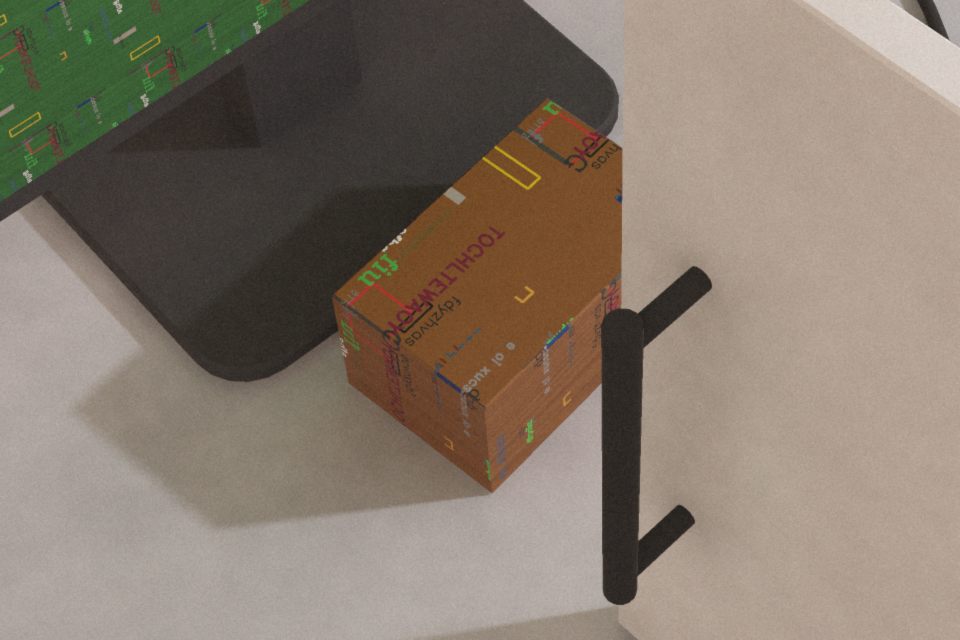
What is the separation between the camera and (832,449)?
576 mm

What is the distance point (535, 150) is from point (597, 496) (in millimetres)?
137

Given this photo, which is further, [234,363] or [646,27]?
[234,363]

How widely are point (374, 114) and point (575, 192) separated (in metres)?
0.132

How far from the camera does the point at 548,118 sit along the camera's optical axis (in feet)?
2.788

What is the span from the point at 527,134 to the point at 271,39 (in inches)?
4.31

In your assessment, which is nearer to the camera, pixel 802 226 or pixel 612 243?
pixel 802 226

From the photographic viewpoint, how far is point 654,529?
677mm

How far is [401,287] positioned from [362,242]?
0.276 ft

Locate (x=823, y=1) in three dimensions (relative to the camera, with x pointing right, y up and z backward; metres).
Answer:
(0.073, 0.067, -0.455)

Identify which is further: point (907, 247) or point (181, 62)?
point (181, 62)

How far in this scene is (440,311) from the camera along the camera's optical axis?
2.634 feet

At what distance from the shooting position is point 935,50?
446 mm

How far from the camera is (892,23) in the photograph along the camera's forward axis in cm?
45.1

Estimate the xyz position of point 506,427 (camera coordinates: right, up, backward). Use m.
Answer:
(0.010, -0.040, -0.806)

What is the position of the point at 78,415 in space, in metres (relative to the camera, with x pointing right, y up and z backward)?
(-0.161, -0.038, -0.862)

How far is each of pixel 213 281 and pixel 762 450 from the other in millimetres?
336

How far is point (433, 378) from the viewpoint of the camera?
794 mm

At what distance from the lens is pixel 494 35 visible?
0.946m

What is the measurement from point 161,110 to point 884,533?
1.226 feet

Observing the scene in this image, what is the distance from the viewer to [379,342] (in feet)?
2.651
